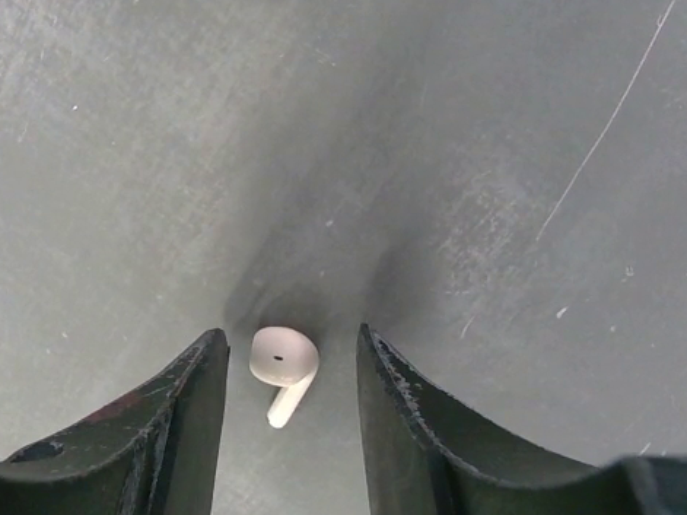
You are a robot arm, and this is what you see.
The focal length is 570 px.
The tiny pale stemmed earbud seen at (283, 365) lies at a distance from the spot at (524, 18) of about 99 millimetres.
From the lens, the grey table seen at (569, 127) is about 136 millimetres away.
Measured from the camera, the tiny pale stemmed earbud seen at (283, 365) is 145 millimetres away.
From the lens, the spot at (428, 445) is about 77 millimetres away.
